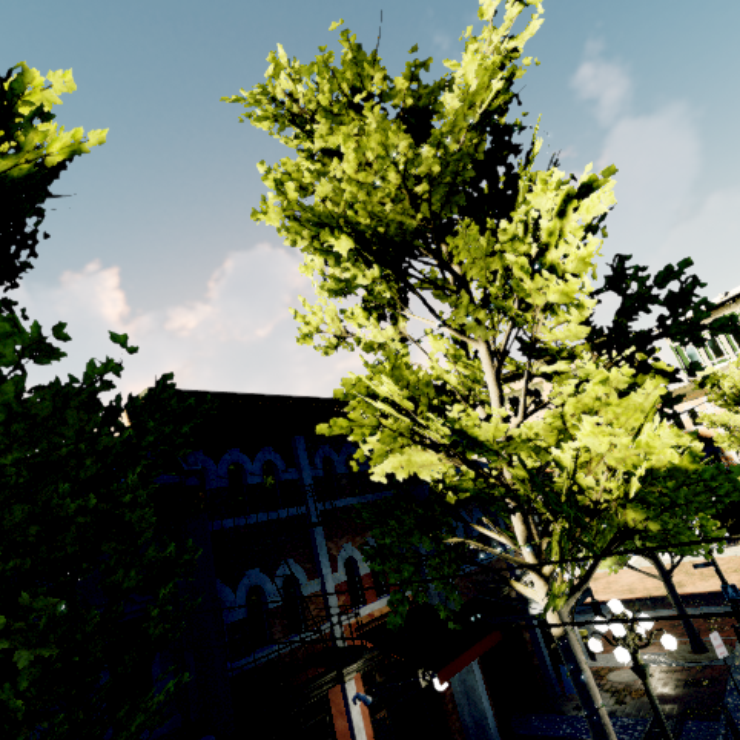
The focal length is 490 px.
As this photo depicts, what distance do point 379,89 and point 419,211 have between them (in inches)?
105

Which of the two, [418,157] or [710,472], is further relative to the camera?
[418,157]

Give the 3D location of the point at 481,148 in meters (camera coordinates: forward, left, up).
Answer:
(9.34, -2.11, 4.27)

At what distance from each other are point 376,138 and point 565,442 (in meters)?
6.62

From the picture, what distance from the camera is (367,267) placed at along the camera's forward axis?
1062cm

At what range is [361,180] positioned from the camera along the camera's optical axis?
394 inches

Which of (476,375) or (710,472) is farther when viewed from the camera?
(476,375)

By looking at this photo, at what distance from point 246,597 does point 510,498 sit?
5.60 m

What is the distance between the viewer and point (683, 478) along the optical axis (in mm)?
8331

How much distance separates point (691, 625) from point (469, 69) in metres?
18.2

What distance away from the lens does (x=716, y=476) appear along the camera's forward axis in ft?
26.8

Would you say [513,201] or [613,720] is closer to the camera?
[513,201]

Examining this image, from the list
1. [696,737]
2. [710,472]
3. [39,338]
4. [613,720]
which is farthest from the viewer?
[613,720]

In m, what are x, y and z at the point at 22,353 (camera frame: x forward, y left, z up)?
(2.27, 1.72, 0.08)

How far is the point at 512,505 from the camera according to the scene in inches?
353

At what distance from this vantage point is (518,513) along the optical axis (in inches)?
379

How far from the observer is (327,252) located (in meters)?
10.6

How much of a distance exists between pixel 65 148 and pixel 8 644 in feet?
8.27

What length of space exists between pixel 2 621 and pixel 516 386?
142 feet

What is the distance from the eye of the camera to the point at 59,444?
2639mm

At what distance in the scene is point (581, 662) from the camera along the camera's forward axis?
30.2 ft

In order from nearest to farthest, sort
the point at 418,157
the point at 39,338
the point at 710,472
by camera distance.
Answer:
the point at 39,338 → the point at 710,472 → the point at 418,157

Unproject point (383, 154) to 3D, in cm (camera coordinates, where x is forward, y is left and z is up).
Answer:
(970, -25, 439)
